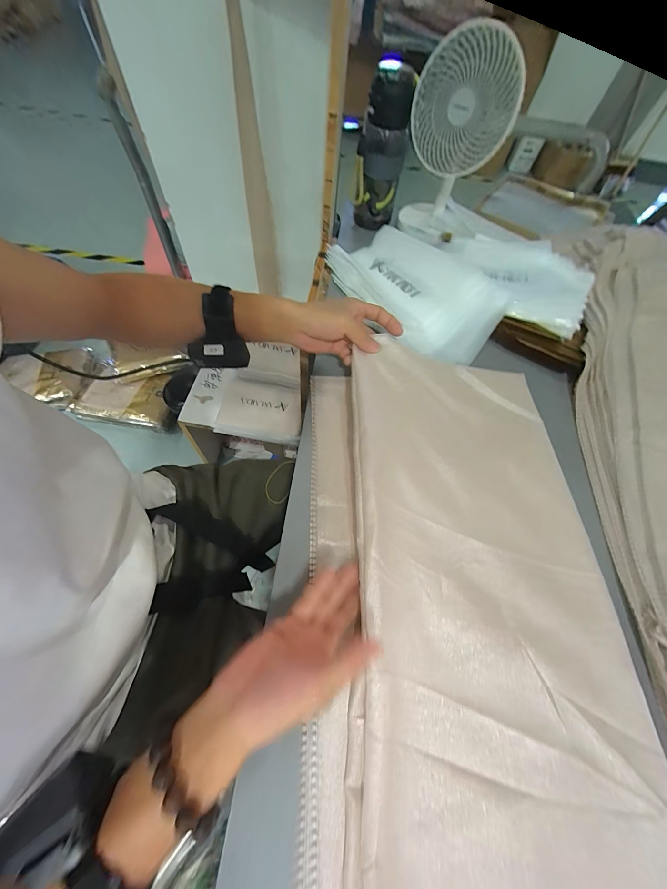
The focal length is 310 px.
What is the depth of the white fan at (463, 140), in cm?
53.3
